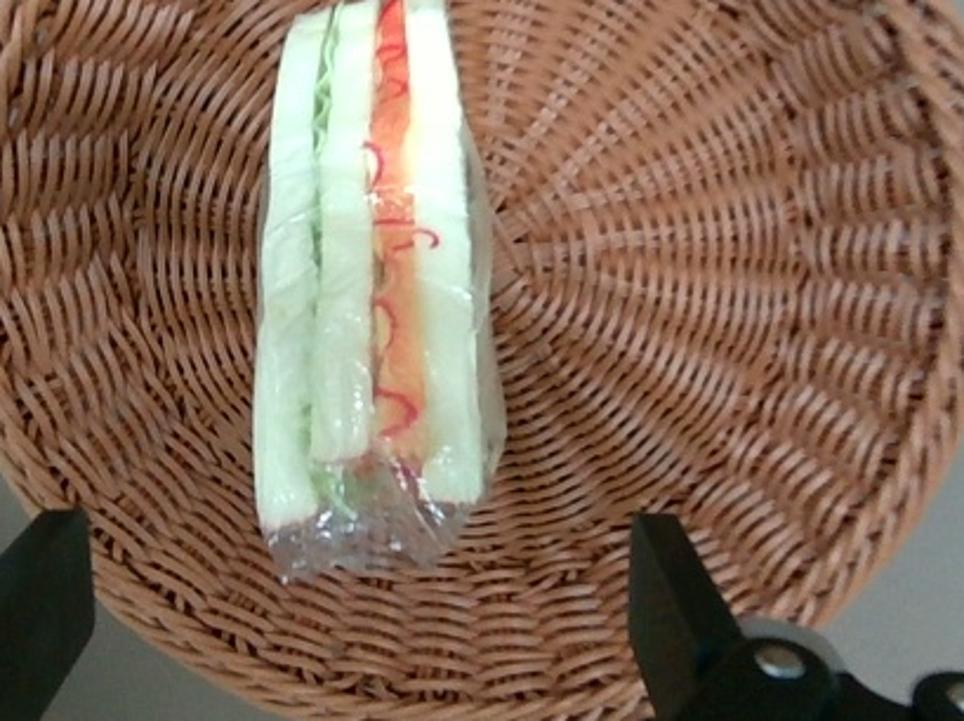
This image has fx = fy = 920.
What's the lateral misalignment of the basket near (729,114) relative to the jaws (millimetres)? No need to be exact.
Right 103mm.

How far ahead of your fingertips is the basket, counting only the way the gripper faces (millimetres)? No need to be exact.
128mm.

